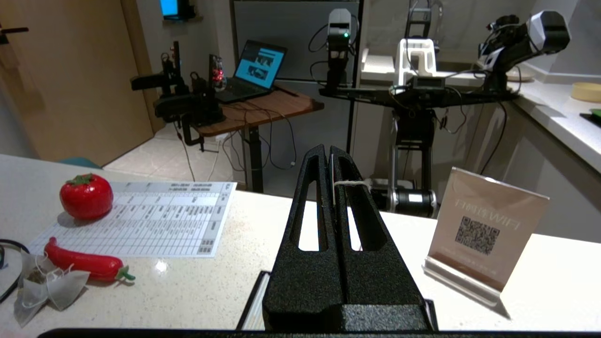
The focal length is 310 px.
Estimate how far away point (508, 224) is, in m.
0.36
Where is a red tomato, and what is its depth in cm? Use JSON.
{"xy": [86, 191], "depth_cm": 50.0}
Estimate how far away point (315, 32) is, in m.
1.49
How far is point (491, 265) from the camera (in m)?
0.39
